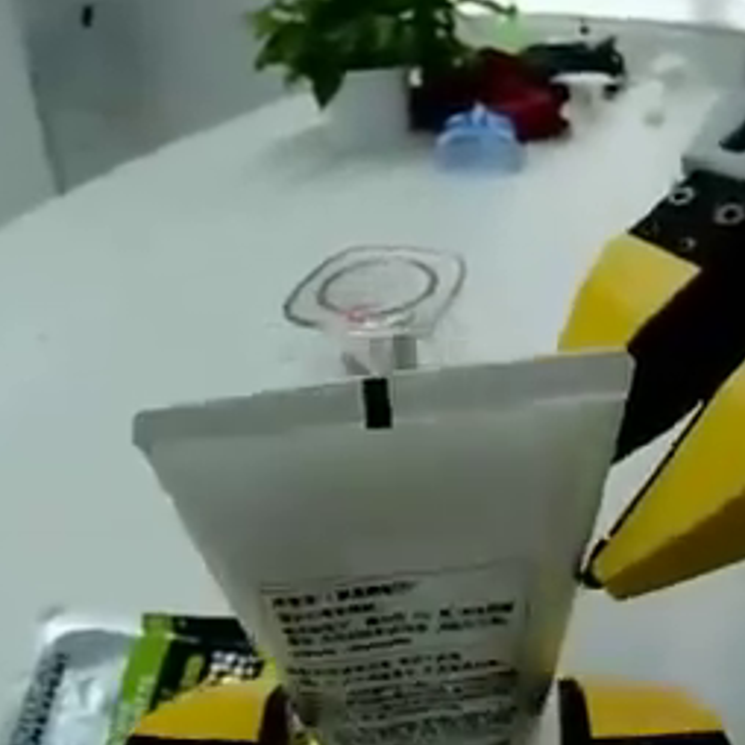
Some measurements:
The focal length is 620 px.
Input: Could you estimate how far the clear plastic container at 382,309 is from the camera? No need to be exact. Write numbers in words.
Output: Fourteen centimetres
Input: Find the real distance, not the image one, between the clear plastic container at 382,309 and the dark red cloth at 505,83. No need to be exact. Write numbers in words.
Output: Eighty-nine centimetres
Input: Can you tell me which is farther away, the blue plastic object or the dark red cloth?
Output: The dark red cloth
